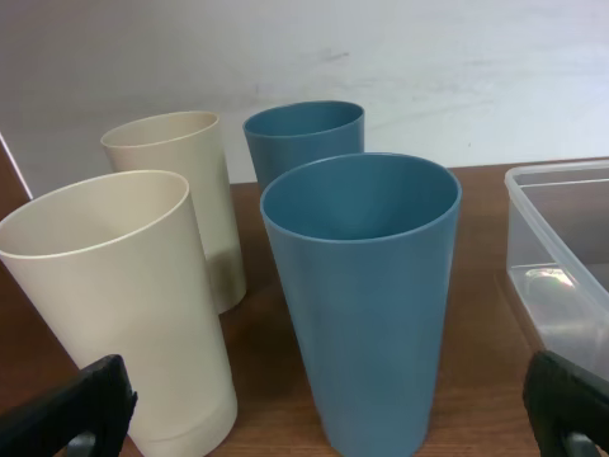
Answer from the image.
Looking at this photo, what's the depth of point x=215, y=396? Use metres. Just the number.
0.255
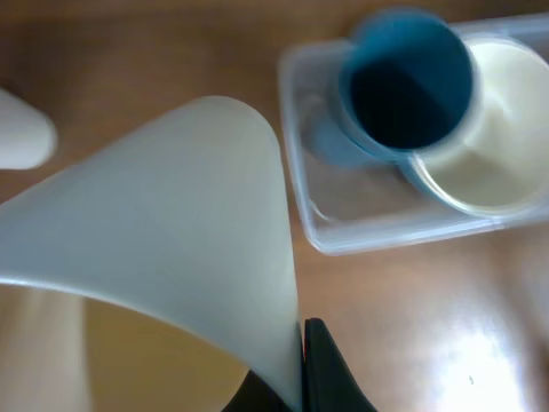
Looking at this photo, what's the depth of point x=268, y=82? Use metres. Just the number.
0.426
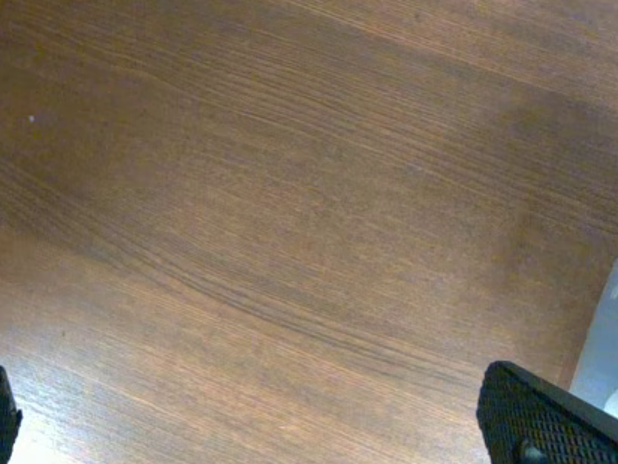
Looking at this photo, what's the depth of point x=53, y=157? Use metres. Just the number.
0.429
